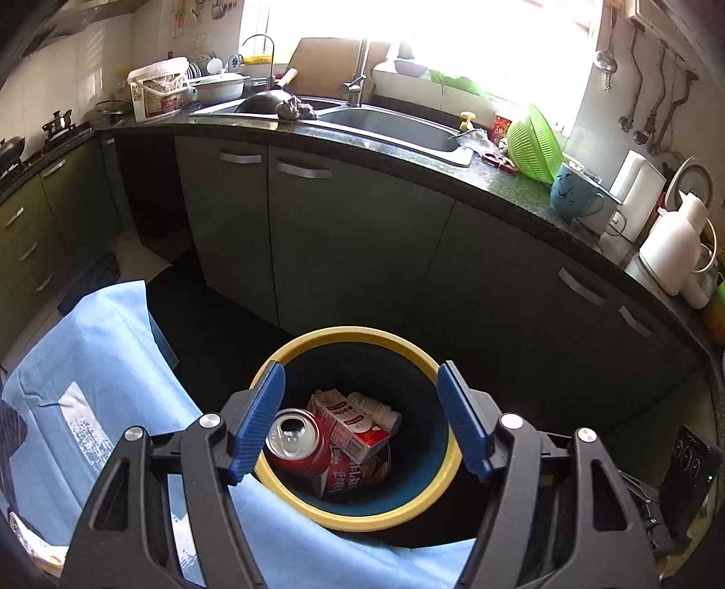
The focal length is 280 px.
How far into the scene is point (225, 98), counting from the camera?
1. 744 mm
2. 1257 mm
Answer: 1
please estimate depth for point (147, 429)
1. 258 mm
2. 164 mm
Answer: 2
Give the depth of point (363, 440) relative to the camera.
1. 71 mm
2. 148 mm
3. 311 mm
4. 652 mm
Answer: 3
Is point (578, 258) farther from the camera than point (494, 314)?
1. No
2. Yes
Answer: 1
